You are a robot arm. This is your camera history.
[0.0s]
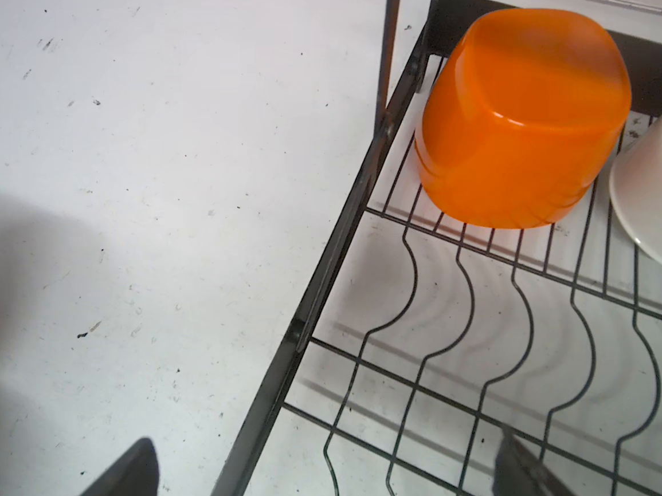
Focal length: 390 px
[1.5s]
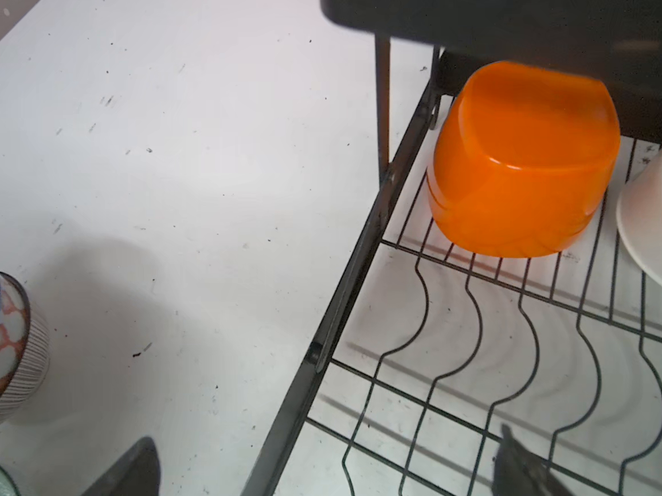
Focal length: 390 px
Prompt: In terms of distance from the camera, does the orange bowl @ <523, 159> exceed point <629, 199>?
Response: No.

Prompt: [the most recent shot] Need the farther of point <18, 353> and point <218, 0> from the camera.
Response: point <218, 0>

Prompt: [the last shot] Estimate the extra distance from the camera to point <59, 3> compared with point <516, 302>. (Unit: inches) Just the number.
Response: 10.1

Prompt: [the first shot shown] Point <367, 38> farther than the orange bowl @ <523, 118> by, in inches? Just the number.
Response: 6.4

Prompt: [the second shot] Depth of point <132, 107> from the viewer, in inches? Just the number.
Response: 16.6

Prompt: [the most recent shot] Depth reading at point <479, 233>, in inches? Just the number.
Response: 10.2

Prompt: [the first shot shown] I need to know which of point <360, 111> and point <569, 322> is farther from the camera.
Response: point <360, 111>

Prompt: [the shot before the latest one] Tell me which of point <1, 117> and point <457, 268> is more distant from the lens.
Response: point <1, 117>

